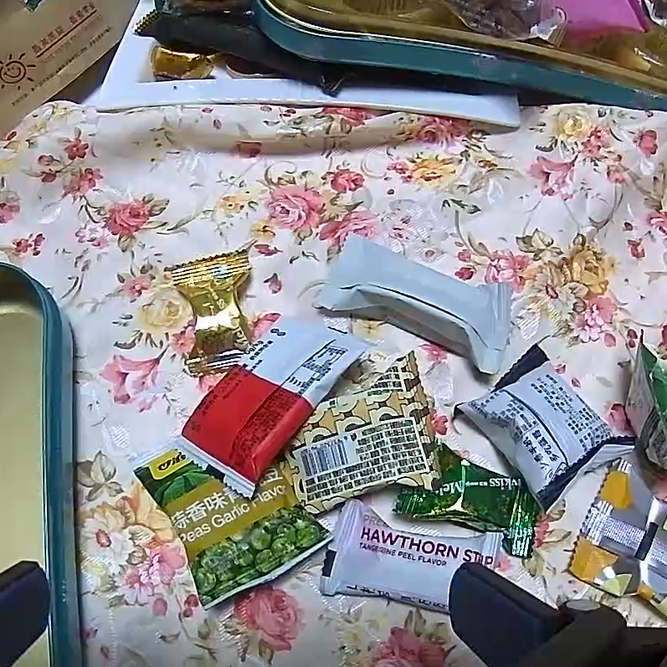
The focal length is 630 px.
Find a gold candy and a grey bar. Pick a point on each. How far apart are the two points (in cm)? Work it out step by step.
Gold candy: at (215, 310), depth ≈ 25.5 cm
Grey bar: at (416, 302), depth ≈ 24.3 cm
Difference in the image plane ≈ 8.1 cm
Depth difference = 25.5 − 24.3 = 1.2 cm
Straight-line distance = √(difference in the image plane² + depth difference²) = √(8.1² + 1.2²) = 8.2 cm
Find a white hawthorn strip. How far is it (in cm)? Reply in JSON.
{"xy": [407, 553], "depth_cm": 21.7}
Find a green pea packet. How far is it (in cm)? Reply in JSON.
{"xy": [240, 528], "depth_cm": 22.4}
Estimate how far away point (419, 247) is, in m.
0.277
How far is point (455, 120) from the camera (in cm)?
28.6
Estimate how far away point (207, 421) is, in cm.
24.0
